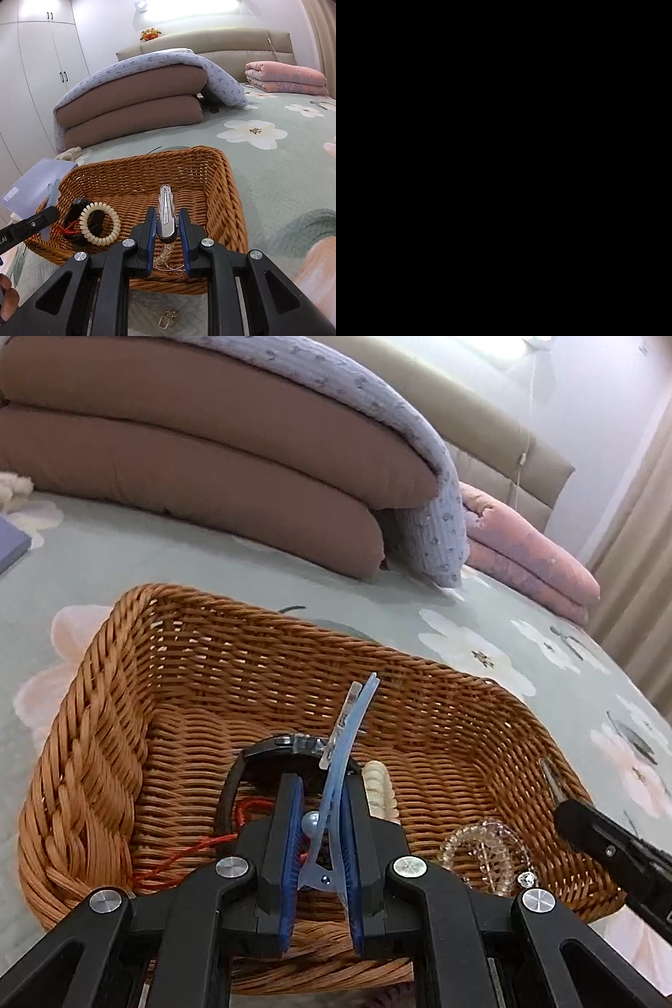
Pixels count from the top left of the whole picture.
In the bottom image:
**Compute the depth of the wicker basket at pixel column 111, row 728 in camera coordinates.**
Relative to the camera, the wicker basket at pixel column 111, row 728 sits at a depth of 5.5 inches.

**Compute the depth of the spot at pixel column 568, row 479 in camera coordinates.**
Relative to the camera, the spot at pixel column 568, row 479 sits at a depth of 68.8 inches.

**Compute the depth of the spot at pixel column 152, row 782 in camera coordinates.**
Relative to the camera, the spot at pixel column 152, row 782 sits at a depth of 6.9 inches.

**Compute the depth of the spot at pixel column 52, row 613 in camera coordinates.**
Relative to the camera, the spot at pixel column 52, row 613 sits at a depth of 9.5 inches.

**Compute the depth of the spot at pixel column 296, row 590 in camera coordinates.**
Relative to the camera, the spot at pixel column 296, row 590 sits at a depth of 17.7 inches.

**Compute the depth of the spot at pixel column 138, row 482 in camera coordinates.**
Relative to the camera, the spot at pixel column 138, row 482 sits at a depth of 16.4 inches.

